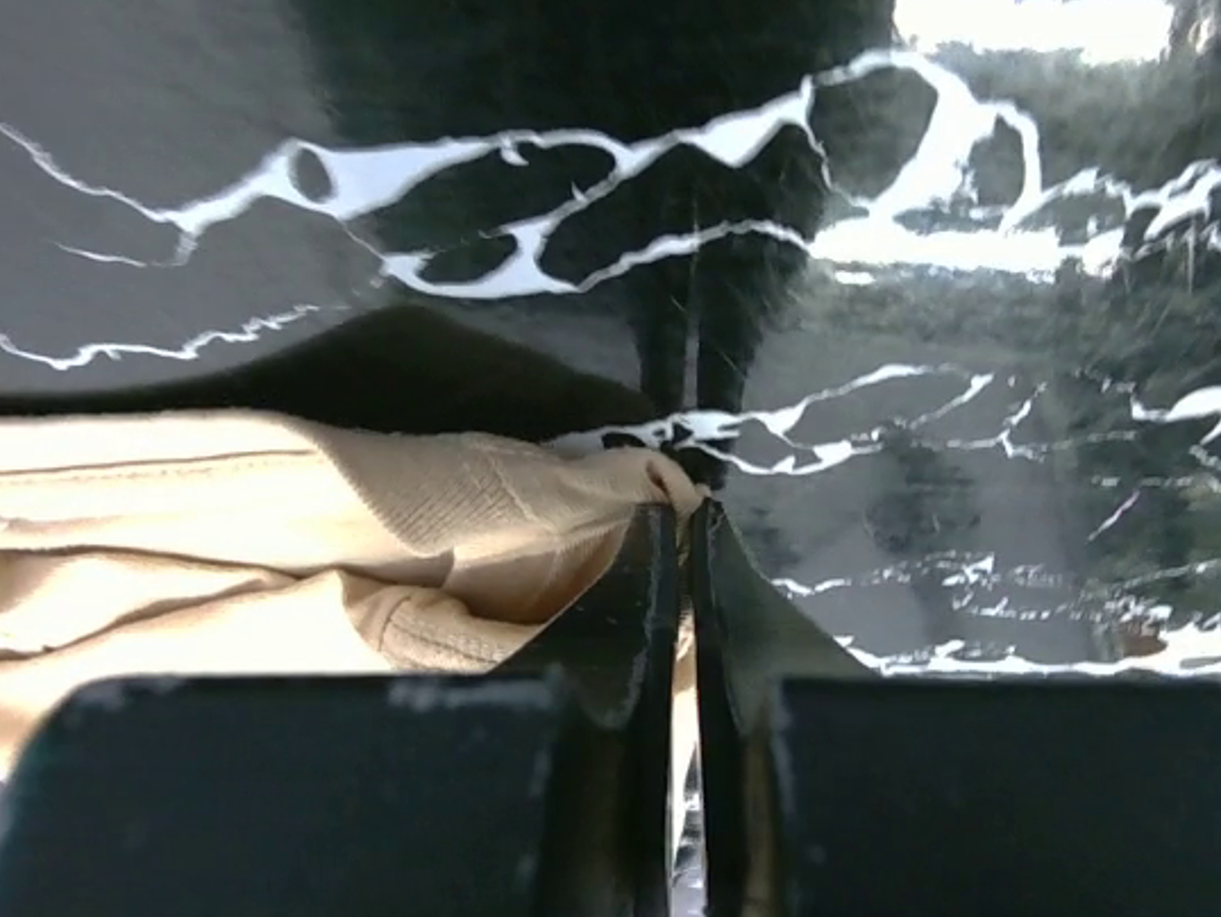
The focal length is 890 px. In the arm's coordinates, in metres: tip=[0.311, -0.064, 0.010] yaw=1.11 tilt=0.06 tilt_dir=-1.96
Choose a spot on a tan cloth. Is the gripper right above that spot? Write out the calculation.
Tan cloth: at (180, 543)
Going straight down, the gripper lands at: (688, 497)
Gap right in the picture ≈ -0.095 m
Gap up in the picture ≈ -0.015 m
Picture right, in the arm's axes = (cos(yaw), sin(yaw)) = (cos(1.11), sin(1.11)) = (0.445, 0.896)
Picture up, in the arm's axes = (-sin(yaw), cos(yaw)) = (-0.896, 0.445)
Move = gap right · picture right + gap up · picture up = -0.095 · (0.445, 0.896) + (-0.015) · (-0.896, 0.445) = (-0.029, -0.092) m
Target = tip + move = (0.311, -0.064) + (-0.029, -0.092) = (0.282, -0.156) m
Distance to move = √((-0.029)² + (-0.092)²) = 0.096 m
Lined up (within 0.02 m)? 0.096 ≥ 0.02, so no
